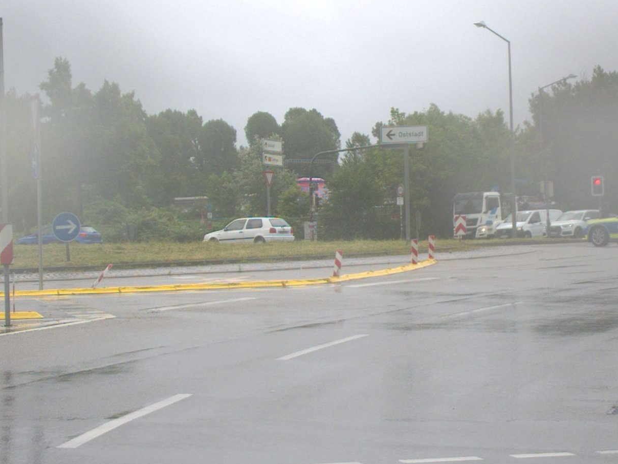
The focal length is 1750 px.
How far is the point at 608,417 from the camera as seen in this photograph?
12.6 meters

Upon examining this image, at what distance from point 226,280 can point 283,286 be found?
217cm

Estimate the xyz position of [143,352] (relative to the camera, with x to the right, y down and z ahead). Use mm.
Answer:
(-2026, 1463, 21434)

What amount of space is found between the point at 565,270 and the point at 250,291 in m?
9.39

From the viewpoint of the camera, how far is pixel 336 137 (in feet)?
151

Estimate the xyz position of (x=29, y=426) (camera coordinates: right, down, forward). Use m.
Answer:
(-3.41, 2.35, 21.36)

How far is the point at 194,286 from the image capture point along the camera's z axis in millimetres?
28748

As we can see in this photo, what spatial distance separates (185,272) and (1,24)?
506 inches

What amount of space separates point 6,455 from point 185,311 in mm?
3326

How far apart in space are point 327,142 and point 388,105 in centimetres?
188

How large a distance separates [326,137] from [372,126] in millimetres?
1277

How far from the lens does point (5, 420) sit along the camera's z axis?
2117 cm

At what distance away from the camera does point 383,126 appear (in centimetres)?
4605

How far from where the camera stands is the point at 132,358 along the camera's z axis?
21.4m

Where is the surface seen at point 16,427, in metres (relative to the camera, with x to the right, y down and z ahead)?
(-3.57, 2.36, 21.30)

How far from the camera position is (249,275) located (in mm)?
32561

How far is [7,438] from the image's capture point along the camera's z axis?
2119 cm

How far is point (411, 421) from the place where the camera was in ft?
151
